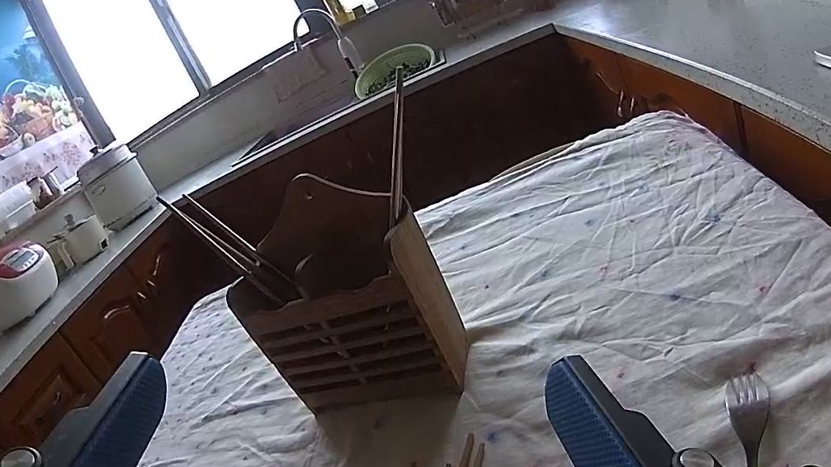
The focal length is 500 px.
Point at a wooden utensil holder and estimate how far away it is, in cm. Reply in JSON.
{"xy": [374, 325], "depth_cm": 35.0}
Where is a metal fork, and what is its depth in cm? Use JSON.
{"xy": [744, 394], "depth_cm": 20.5}
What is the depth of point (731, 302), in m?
0.270
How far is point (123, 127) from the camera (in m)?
2.456
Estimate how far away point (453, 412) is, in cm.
34.0
